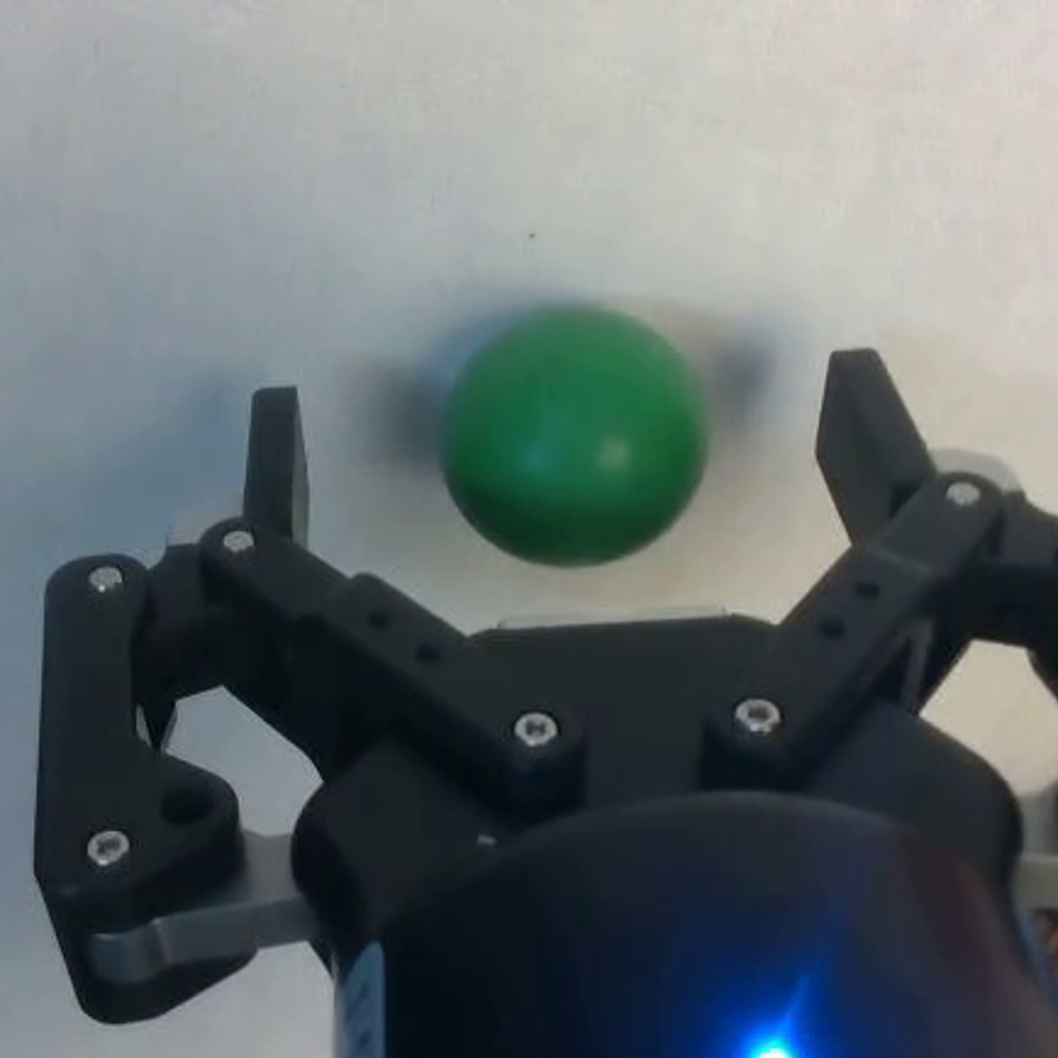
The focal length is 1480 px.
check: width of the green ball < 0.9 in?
no
